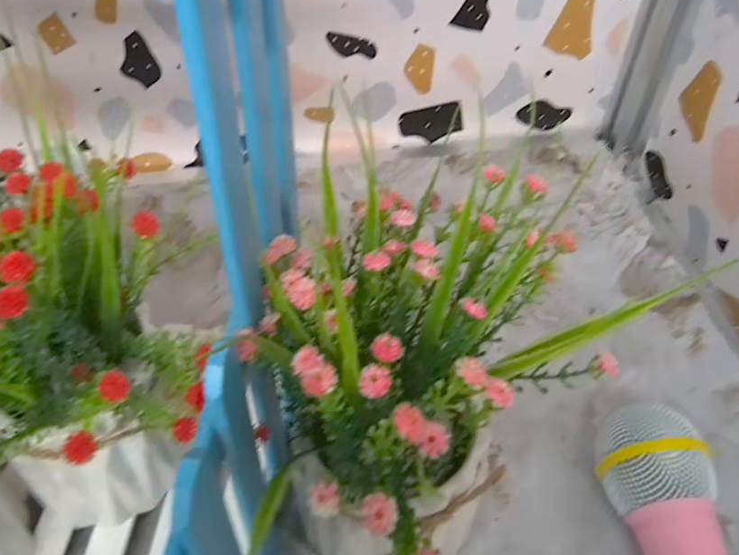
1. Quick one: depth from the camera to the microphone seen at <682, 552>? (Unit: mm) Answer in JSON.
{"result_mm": 286}
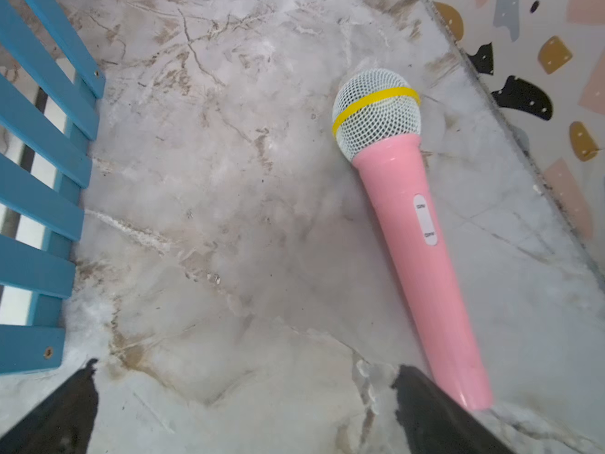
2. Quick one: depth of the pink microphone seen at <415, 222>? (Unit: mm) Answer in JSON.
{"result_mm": 177}
